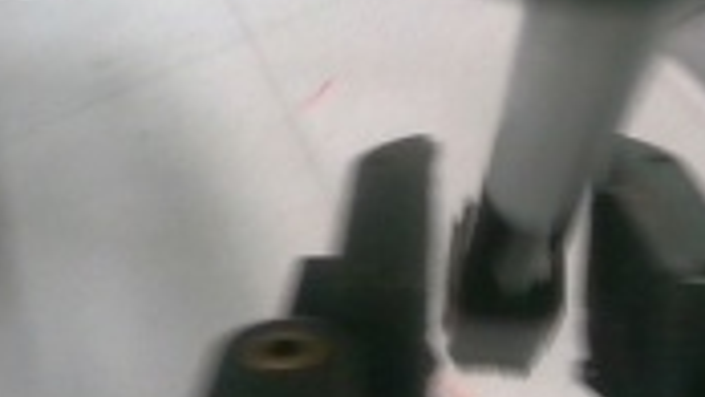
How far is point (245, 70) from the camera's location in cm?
27.6

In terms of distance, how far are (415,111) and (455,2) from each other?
0.048 meters

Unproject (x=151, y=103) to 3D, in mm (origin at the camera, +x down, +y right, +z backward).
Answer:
(-29, -61, -276)

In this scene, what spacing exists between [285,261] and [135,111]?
0.279 ft

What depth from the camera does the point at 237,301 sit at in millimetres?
217

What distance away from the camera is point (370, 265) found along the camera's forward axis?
3.23 inches

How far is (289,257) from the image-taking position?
0.222 meters

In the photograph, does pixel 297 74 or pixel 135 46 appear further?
pixel 135 46

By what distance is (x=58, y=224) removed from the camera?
25.1cm

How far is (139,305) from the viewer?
0.735 feet

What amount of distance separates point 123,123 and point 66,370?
8.5 cm

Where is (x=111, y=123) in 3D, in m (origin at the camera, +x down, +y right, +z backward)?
(-0.023, -0.073, -0.275)

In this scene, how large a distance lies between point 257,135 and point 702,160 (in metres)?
0.122

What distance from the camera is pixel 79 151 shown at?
26.9 centimetres

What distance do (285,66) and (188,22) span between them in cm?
4.9

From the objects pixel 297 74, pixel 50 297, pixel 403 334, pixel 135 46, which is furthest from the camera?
pixel 135 46

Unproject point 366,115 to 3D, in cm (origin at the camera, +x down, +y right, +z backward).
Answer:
(-2.3, 0.4, -24.8)

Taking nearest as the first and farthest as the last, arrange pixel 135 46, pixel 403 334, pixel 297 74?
pixel 403 334, pixel 297 74, pixel 135 46

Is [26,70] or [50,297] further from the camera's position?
[26,70]

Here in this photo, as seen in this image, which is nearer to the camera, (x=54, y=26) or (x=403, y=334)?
(x=403, y=334)

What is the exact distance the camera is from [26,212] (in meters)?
0.258

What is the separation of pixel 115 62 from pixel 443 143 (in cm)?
12.2

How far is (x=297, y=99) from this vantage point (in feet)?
0.853
